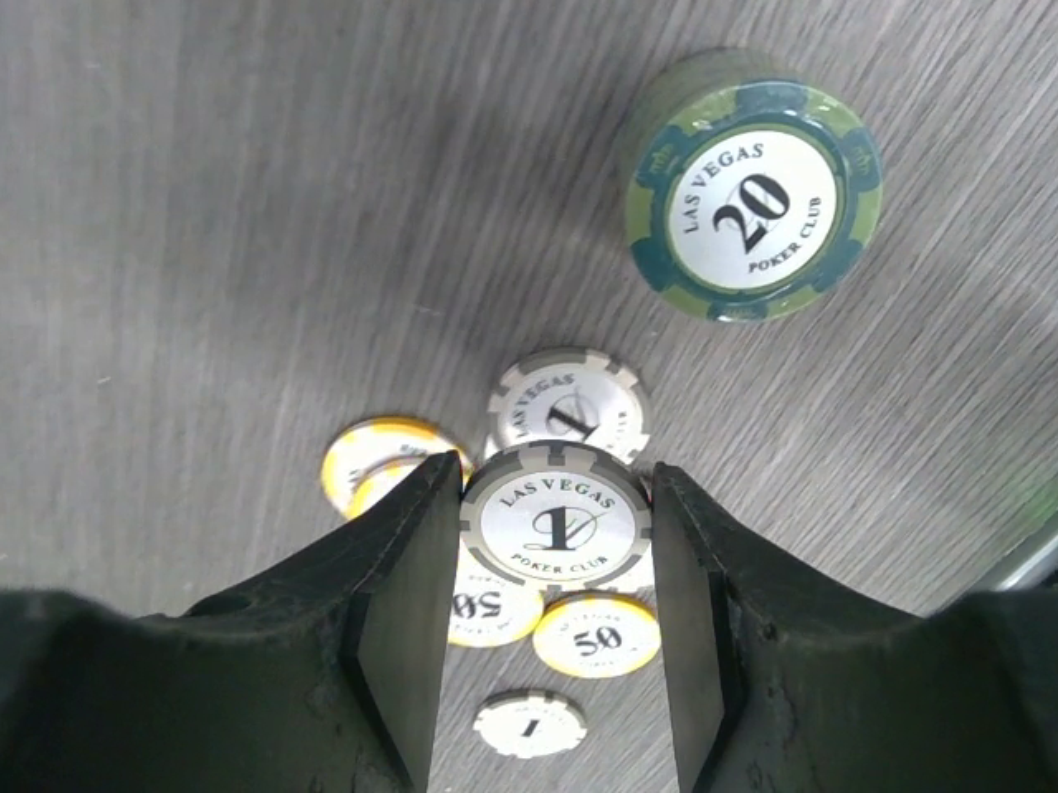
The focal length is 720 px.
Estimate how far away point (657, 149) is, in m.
0.10
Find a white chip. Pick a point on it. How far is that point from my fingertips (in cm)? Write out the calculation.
Where the fingertips would meet: pixel (554, 479), depth ≈ 14.9 cm
White chip: pixel (528, 722), depth ≈ 25.1 cm
Forward = object depth − fingertip depth = 25.1 − 14.9 = 10.2 cm
Right of the fingertips ≈ -1.2 cm
Down from the fingertips ≈ 9.8 cm
Straight-line distance = √(forward² + right² + down²) = √(10.2² + (-1.2)² + 9.8²) = 14.2 cm
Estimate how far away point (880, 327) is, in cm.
16.1
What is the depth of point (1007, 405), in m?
0.17
